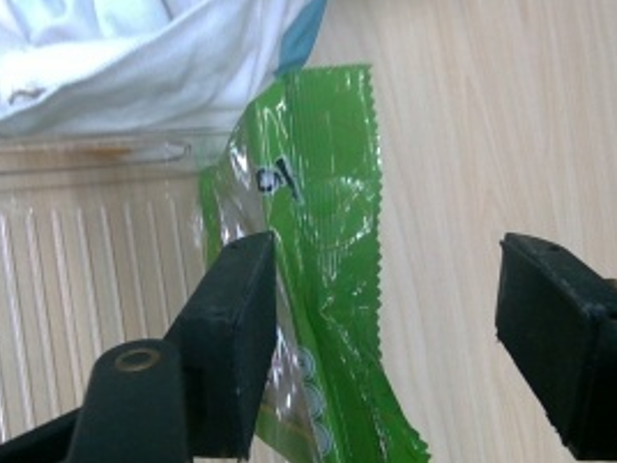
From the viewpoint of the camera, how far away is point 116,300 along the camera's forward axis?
240 millimetres

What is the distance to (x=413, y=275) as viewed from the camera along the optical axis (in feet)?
0.94

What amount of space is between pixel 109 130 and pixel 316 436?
0.12 m

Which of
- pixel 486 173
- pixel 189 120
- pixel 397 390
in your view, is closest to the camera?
pixel 189 120

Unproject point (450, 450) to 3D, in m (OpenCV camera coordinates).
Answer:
(0.083, 0.127, 0.283)

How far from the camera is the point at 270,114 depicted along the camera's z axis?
0.407 ft

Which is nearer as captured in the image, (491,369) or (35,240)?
(35,240)

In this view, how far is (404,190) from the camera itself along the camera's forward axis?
289 millimetres

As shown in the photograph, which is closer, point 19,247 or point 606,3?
point 19,247

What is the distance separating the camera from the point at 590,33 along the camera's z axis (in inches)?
13.53

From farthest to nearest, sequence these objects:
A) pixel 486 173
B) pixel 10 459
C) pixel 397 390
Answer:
pixel 486 173 → pixel 397 390 → pixel 10 459

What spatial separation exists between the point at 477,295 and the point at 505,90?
0.440ft

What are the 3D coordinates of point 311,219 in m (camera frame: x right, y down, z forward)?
(0.001, -0.003, 0.113)

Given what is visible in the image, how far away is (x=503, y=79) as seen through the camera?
0.32 meters

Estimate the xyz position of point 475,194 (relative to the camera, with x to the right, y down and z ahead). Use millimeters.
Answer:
(104, -23, 303)

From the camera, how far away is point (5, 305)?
228 mm

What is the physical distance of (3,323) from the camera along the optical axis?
0.23 m

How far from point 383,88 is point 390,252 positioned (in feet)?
0.31

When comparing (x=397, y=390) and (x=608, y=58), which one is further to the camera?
(x=608, y=58)

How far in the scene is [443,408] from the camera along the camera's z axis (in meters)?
0.28

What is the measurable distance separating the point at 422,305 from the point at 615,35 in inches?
9.97

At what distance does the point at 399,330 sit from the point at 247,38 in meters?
0.18

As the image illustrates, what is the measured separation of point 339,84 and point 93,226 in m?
0.16
